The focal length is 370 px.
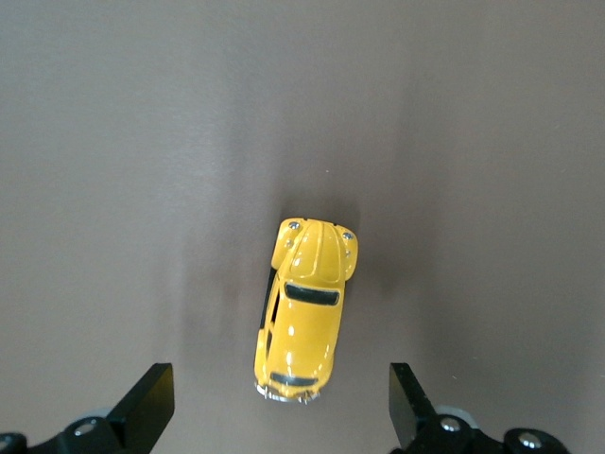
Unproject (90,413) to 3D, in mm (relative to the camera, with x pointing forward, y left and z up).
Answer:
(222, 132, -112)

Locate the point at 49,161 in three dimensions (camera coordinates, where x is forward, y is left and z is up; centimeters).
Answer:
(20.4, 14.4, 3.9)

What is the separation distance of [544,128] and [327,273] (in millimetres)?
166

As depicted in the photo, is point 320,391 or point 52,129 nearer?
point 52,129

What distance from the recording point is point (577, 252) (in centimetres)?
23.8

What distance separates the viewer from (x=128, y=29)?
0.658 feet

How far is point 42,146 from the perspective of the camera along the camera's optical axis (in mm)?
203

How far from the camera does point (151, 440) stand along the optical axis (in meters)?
0.130

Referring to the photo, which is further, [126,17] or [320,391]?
[320,391]

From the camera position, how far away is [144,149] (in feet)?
0.683

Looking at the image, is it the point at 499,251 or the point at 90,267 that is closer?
the point at 90,267

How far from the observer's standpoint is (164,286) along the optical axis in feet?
0.714

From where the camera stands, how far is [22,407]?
0.218 meters

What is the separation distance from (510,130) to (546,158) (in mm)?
30

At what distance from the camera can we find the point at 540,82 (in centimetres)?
22.3

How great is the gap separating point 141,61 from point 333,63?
108 millimetres

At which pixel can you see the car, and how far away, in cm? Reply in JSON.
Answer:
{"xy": [306, 310], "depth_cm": 19.3}

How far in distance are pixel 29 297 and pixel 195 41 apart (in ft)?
0.576
